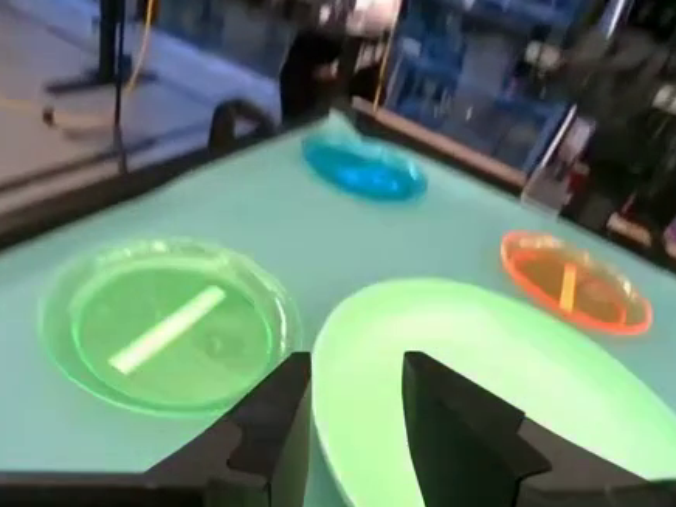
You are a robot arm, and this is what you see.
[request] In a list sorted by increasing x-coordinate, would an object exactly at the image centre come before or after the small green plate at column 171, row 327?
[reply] after
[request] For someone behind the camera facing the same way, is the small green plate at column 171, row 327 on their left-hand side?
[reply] yes
